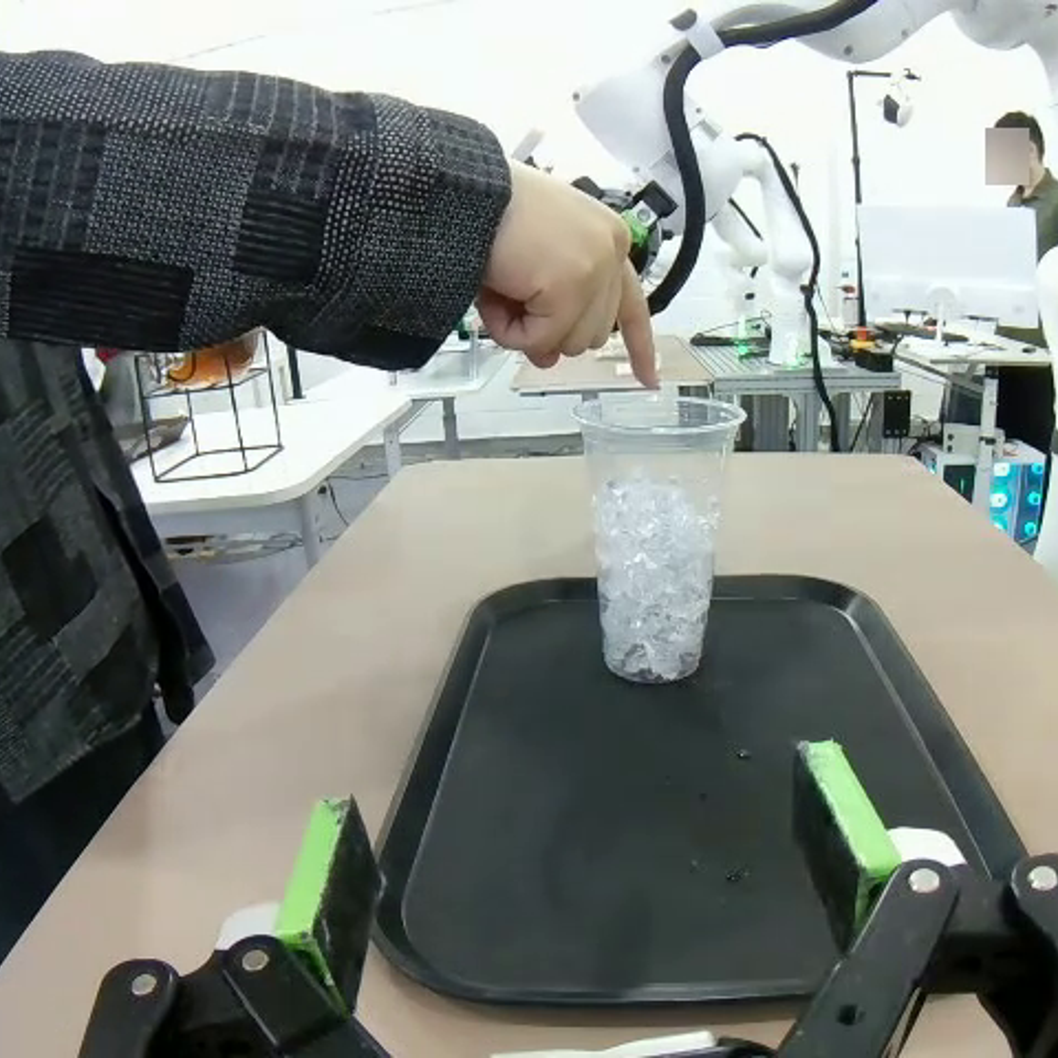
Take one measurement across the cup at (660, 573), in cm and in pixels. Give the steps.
Real size ≈ 16.3 cm
Edge pixels: (660, 395), (660, 682)
Size in pixels = 682 - 395 = 287 px
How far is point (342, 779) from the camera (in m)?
0.38
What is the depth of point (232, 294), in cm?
25.9
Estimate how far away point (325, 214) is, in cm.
25.4
